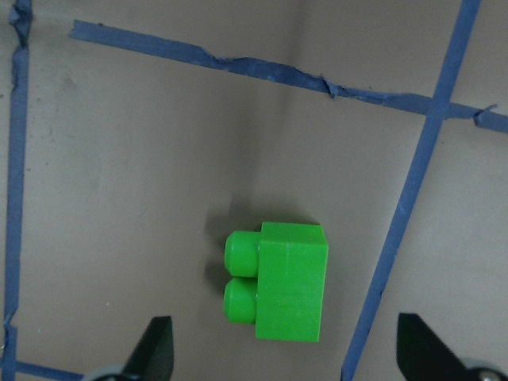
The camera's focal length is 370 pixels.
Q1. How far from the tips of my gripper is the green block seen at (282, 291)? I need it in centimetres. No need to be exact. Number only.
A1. 4

